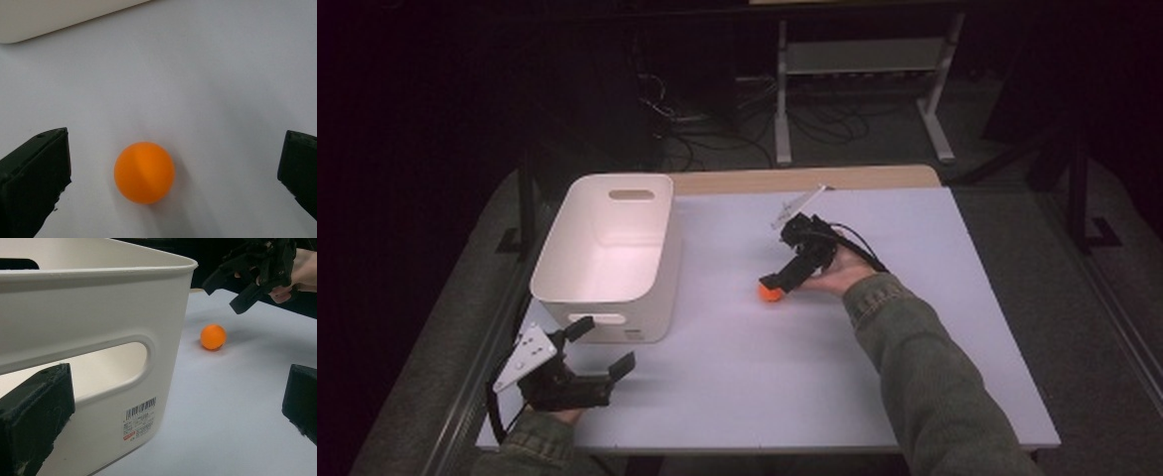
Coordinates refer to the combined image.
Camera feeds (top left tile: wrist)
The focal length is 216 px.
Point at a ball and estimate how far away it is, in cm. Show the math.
Location: (144, 173)
Edges: (144, 142), (144, 203)
Size in pixels = 203 - 142 = 61 px
True size: about 3.9 cm
Depth = focal length * true size / size in pixels = 216 * 3.9 / 61 = 13.8 cm
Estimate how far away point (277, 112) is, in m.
0.181
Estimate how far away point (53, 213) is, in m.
0.153
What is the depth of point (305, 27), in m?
0.219
